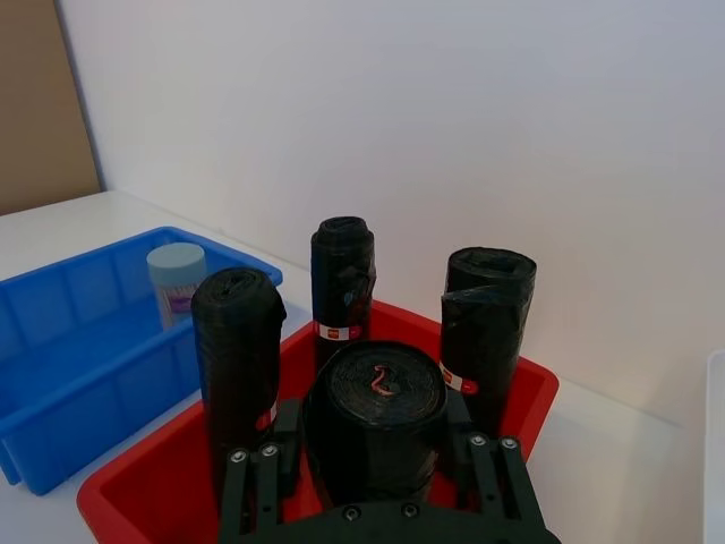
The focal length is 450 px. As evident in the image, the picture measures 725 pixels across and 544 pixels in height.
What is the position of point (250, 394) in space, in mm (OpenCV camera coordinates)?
(-54, 60, 217)

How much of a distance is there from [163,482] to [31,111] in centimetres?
67.2

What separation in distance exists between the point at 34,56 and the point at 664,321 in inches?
33.40

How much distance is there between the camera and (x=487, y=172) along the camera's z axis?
1.234ft

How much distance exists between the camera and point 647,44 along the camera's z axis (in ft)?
0.928

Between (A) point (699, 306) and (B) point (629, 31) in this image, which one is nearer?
(B) point (629, 31)

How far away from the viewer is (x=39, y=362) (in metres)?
0.390

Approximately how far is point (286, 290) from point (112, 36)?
43.5cm

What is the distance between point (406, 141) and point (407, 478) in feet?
1.050

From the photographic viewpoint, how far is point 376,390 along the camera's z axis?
160 millimetres

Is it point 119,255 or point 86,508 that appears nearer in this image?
point 86,508

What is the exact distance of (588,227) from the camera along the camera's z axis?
34.5 cm

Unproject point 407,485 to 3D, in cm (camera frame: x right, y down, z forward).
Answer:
(1.6, 7.4, 15.4)

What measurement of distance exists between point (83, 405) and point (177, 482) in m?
0.084

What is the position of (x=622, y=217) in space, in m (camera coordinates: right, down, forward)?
(0.194, -0.041, 0.328)

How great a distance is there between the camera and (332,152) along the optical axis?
0.465 metres

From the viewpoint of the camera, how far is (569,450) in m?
0.335

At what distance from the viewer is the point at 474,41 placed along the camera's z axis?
13.54 inches

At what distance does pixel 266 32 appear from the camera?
0.456 m

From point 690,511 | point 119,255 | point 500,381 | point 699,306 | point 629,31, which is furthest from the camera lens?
point 119,255

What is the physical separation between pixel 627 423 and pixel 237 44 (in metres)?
0.527

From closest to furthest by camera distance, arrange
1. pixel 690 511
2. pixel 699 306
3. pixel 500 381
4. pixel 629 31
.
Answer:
pixel 690 511
pixel 500 381
pixel 629 31
pixel 699 306

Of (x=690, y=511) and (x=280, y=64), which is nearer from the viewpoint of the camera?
(x=690, y=511)
